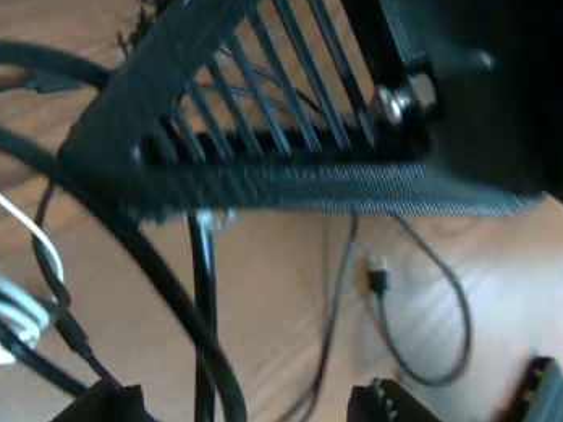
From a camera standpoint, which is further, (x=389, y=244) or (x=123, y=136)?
(x=389, y=244)

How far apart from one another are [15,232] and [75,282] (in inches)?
1.68

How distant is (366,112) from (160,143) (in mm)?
35

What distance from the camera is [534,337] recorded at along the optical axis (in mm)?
604

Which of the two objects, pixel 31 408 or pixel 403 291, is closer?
pixel 31 408

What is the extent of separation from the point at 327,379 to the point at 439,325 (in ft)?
0.499

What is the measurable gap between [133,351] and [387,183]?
0.849 ft

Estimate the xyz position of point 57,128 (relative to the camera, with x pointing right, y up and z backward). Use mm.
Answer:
(-133, 49, -304)

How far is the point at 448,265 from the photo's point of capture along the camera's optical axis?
0.527 metres

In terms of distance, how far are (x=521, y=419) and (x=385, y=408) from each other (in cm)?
52.0

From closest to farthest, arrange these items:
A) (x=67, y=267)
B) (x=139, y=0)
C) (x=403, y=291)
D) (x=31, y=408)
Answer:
1. (x=31, y=408)
2. (x=67, y=267)
3. (x=139, y=0)
4. (x=403, y=291)

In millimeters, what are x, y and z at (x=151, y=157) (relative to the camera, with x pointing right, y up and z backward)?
(-23, 9, -92)

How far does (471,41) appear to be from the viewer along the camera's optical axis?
0.073 m

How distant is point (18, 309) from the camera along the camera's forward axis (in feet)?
0.431

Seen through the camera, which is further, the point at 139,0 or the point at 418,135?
the point at 139,0

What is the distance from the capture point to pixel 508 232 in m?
0.615

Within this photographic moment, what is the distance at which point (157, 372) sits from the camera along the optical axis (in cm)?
31.1

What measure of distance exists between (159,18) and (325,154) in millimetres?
34

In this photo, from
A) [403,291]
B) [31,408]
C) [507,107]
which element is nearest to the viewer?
[507,107]

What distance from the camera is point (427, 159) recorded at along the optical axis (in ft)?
0.264

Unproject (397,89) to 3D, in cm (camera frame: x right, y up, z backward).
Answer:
(1.7, 1.8, -8.2)

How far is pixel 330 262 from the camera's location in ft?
1.393

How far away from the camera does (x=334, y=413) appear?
39.4 cm
